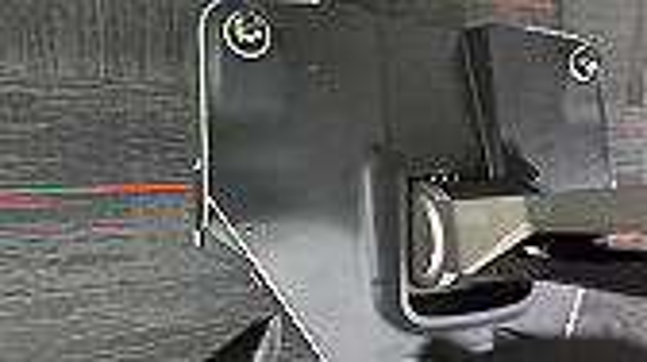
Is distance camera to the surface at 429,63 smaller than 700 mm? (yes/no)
Yes.

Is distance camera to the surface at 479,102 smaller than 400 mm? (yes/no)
No.

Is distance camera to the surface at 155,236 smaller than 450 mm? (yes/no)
No.

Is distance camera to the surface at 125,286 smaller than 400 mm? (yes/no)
No.

